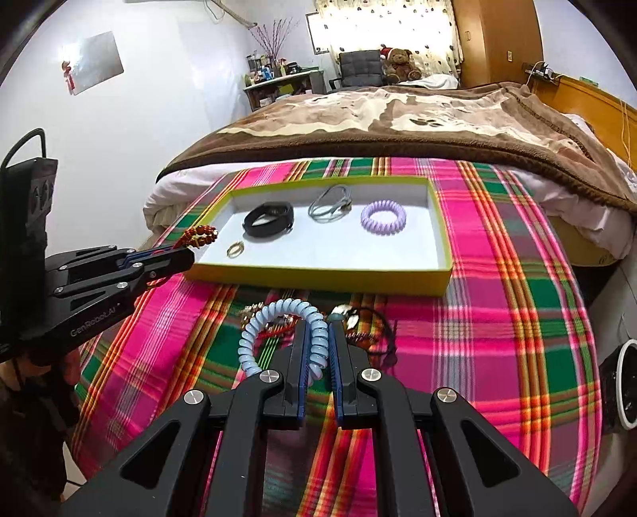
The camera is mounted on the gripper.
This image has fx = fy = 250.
camera range to the lilac coil: 251mm
true width of the lilac coil: 51mm
d(the plaid cloth at (507, 336), the lilac coil at (374, 227)): 170mm
depth order the yellow-rimmed white tray vs the plaid cloth - farther: the yellow-rimmed white tray
